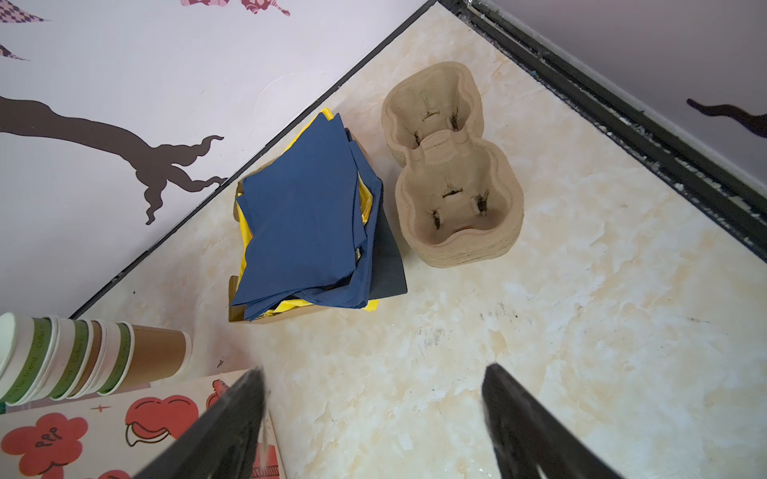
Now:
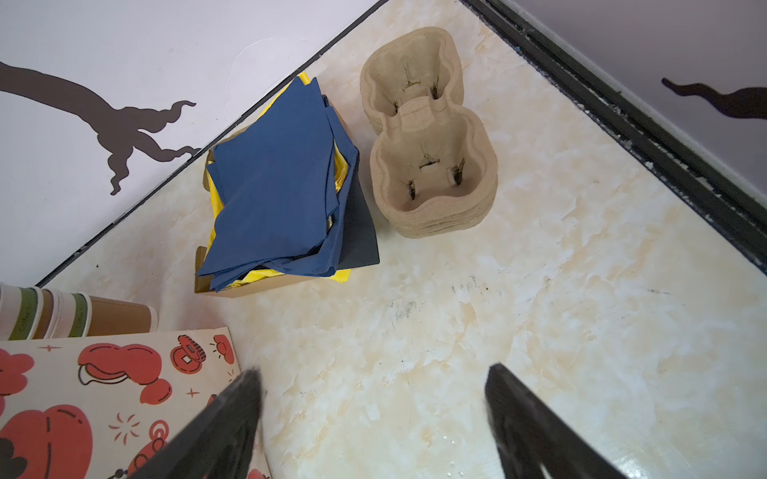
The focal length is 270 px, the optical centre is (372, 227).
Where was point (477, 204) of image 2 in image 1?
[505, 237]
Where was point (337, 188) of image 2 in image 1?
[364, 221]
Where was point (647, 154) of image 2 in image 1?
[676, 175]
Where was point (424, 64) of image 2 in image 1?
[443, 96]
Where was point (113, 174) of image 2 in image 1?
[148, 205]
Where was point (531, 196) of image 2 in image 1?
[556, 221]
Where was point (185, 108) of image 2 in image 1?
[214, 142]
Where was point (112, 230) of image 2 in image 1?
[146, 258]
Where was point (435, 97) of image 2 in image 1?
[456, 129]
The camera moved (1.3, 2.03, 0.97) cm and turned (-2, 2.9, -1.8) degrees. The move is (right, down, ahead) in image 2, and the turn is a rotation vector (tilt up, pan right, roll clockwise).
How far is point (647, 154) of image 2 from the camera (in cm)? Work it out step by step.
Match in image 1: (676, 175)
Lens distortion: small
Corrected for the turn = (676, 175) rotated by (2, -2.9, 1.8) degrees = (650, 177)
Parallax in y = 177 - 154 = 23 px
Pixels from centre = 177 - 227 = -50 px
Depth = (focal length × move down - pixels from centre × move ahead) / parallax = (270 × 2.03 - (-50) × 0.97) / 23 = (548.1 - (-48.5)) / 23 = 596.6 / 23 = 25.9 cm
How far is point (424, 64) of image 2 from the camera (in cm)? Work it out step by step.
Match in image 1: (443, 96)
Lens distortion: small, but non-square pixels can throw off triangulation
Depth by eye ≈ 31.3 cm
